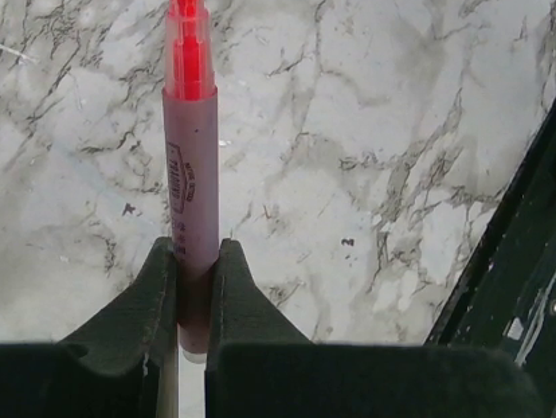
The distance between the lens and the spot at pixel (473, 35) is 385mm.
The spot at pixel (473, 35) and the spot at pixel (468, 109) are 54mm apart.
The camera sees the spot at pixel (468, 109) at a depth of 382mm.
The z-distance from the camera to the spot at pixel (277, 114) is 298mm.
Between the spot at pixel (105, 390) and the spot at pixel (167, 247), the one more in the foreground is the spot at pixel (105, 390).
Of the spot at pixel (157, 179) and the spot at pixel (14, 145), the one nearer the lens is the spot at pixel (14, 145).
